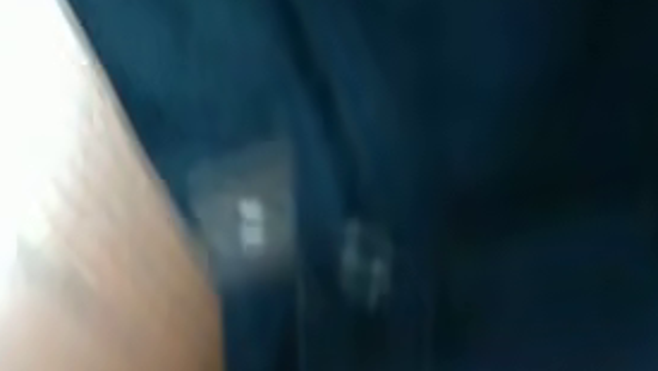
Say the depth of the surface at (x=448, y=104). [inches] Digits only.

8.7

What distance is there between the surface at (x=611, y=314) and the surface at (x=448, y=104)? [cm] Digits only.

10.4

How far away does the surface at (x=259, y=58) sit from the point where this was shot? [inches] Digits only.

8.1

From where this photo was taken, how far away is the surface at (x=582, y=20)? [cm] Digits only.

21.4

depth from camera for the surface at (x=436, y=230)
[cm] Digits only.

24.0

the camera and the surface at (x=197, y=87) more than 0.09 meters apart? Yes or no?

Yes

